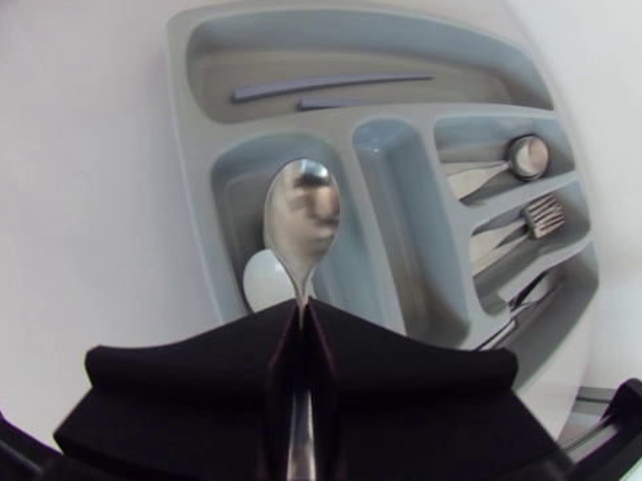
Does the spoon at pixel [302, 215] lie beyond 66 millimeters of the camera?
yep
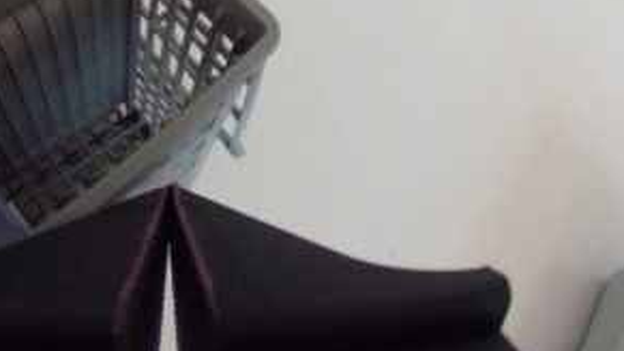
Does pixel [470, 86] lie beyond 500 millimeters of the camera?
nope
